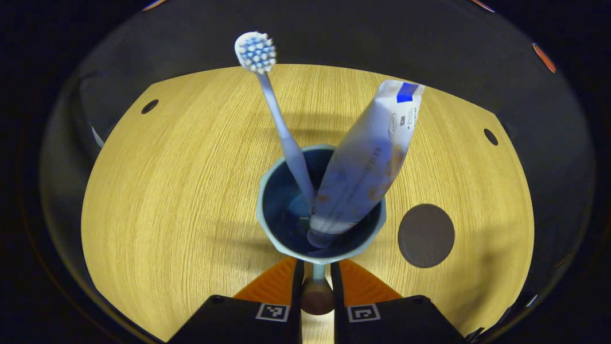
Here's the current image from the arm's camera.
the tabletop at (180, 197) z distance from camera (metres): 0.228
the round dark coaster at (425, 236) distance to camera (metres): 0.200
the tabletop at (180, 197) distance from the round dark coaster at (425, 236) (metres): 0.361
